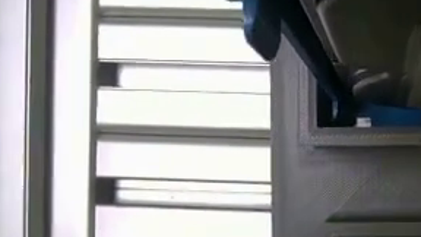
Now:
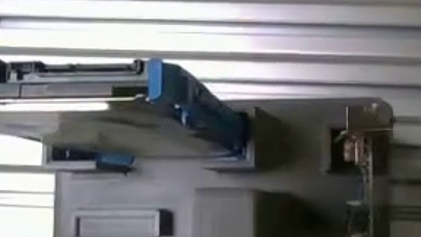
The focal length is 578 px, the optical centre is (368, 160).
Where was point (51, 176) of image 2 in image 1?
[258, 150]
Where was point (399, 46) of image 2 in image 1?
out of view
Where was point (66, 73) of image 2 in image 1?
out of view
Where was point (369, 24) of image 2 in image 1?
out of view
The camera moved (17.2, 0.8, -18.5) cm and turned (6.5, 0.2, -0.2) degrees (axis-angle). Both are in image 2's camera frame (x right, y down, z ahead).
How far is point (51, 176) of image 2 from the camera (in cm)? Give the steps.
Same point in image 1: (258, 150)
Lens distortion: small
Without the rotation = (258, 150) rotated by (-6.5, -0.2, 0.2) degrees = (255, 215)
Parallax in x = 255 - 51 = 204 px
Pixels from centre = 255 - 368 = -113 px
Depth = (focal length × move right - pixels from centre × move ahead) / parallax = (578 × 17.2 - (-113) × (-18.5)) / 204 = (9941.6 - 2090.5) / 204 = 7851.1 / 204 = 38.5 cm
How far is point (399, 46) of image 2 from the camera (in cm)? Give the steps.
Same point in image 1: out of view, so can't triangulate
Estimated depth ≈ 38.0 cm
